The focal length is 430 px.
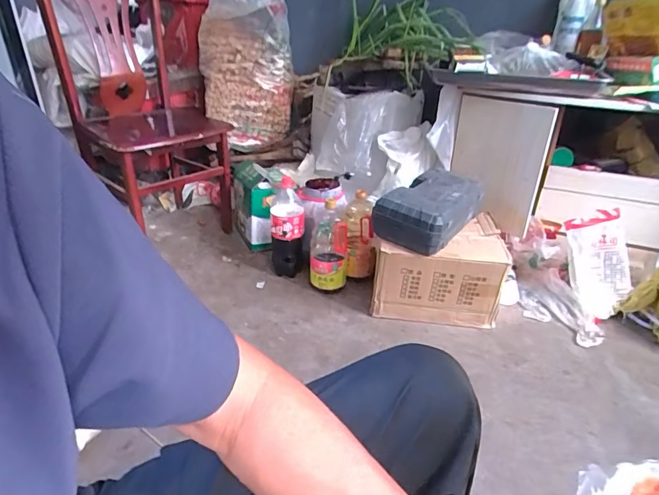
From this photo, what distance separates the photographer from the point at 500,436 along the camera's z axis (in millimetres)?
873

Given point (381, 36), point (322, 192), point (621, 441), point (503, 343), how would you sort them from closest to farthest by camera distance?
point (621, 441), point (503, 343), point (322, 192), point (381, 36)

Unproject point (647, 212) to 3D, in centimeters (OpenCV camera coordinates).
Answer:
(90.2, -10.1, 123.1)

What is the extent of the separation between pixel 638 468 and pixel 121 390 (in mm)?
619

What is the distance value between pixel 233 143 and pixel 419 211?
0.937 meters

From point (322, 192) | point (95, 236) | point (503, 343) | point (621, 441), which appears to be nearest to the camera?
point (95, 236)

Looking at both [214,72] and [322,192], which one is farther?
[214,72]

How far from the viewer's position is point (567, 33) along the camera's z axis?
4.482 ft

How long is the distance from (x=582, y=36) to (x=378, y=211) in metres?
0.935

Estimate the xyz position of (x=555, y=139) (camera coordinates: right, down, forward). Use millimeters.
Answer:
(671, -320, 1290)

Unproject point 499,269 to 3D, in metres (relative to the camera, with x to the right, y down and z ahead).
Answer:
(0.417, 0.054, 1.065)

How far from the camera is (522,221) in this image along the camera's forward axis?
126.4 centimetres

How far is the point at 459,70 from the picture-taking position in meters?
1.204

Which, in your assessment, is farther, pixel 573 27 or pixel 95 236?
pixel 573 27

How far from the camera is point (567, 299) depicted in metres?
1.224

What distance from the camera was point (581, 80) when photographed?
1119 millimetres

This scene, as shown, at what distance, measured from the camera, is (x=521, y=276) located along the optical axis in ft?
4.663

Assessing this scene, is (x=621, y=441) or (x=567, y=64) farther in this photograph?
(x=567, y=64)

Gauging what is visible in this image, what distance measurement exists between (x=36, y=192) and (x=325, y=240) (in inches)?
45.43

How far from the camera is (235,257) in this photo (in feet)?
4.975

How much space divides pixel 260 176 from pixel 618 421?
116.2 cm

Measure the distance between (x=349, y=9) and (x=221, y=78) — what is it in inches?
21.03

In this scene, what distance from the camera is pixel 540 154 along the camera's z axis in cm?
117.6
